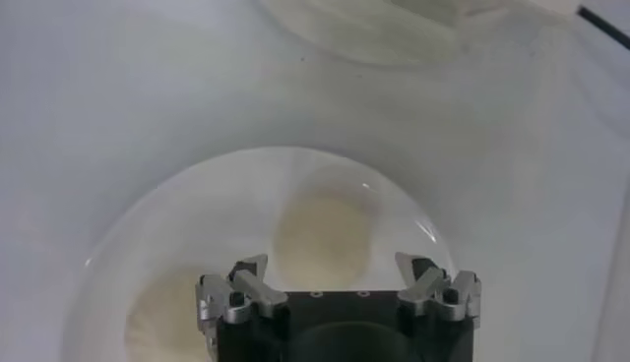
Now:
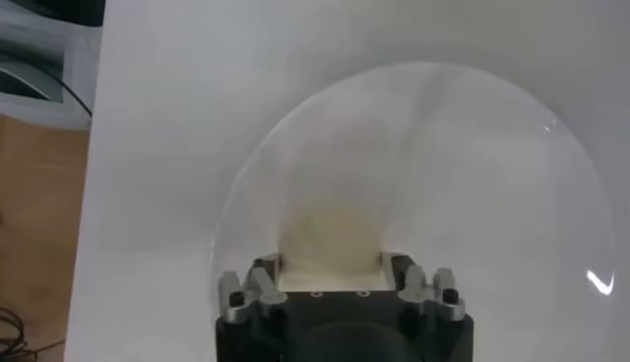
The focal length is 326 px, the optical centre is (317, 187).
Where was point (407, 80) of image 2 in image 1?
[273, 160]
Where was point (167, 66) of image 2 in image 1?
[46, 130]
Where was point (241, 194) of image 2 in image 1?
[104, 259]
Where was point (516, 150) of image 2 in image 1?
[381, 224]
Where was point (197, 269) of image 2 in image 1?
[62, 325]
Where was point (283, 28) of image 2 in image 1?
[166, 101]
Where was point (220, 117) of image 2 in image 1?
[97, 181]
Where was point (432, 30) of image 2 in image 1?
[311, 111]
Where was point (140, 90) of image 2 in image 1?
[14, 152]
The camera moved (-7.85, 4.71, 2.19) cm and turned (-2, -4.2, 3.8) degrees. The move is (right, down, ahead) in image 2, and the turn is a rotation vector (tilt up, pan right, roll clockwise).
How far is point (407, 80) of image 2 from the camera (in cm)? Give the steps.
Same point in image 1: (273, 160)
Lens distortion: small
With the camera's turn undone = (273, 160) rotated by (2, 4.2, -3.8) degrees = (295, 151)
Disparity in x = 295 − 407 = -112 px
Pixels from centre = 295 − 317 = -22 px
Depth = (focal length × move right − pixels from centre × move ahead) / disparity = (326 × (-7.85) − (-22) × 2.19) / (-112) = (-2559.1 − (-48.18)) / (-112) = -2510.92 / (-112) = 22.4 cm
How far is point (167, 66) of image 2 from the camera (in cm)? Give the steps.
Same point in image 1: (46, 130)
Lens distortion: small
With the camera's turn undone = (46, 130) rotated by (2, 4.2, -3.8) degrees = (79, 138)
Disparity in x = 79 − 167 = -88 px
Pixels from centre = 79 − 317 = -238 px
Depth = (focal length × move right − pixels from centre × move ahead) / disparity = (326 × (-7.85) − (-238) × 2.19) / (-88) = (-2559.1 − (-521.22)) / (-88) = -2037.88 / (-88) = 23.2 cm
